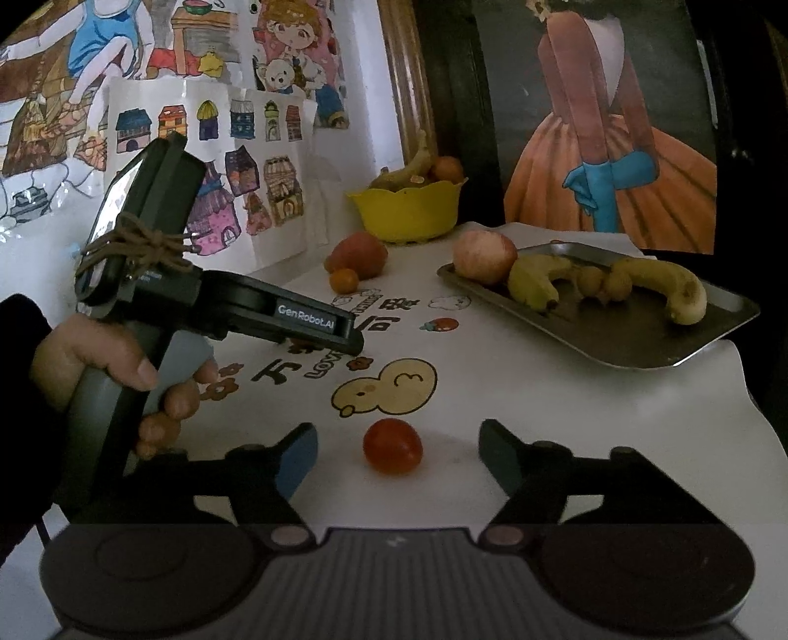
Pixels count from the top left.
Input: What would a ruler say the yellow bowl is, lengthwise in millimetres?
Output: about 167 millimetres
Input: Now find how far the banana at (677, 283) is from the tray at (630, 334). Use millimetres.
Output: about 67 millimetres
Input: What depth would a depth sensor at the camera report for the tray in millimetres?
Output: about 220 millimetres
